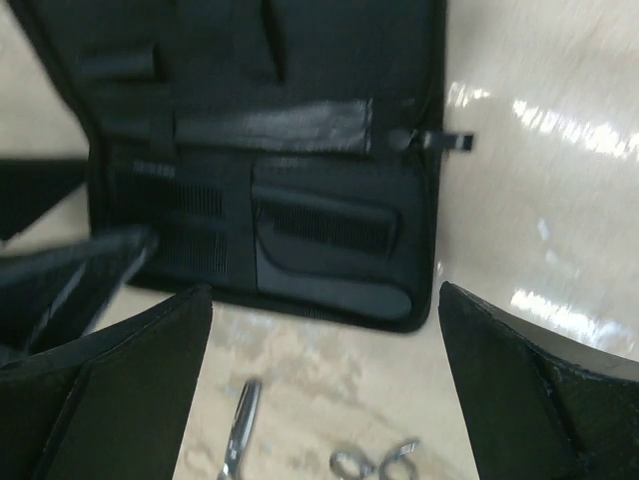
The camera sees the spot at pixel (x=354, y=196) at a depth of 200 millimetres.
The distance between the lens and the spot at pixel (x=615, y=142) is 163 millimetres.
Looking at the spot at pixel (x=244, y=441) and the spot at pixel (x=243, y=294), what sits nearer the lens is the spot at pixel (x=243, y=294).
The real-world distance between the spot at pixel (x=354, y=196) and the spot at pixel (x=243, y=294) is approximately 95 millimetres.
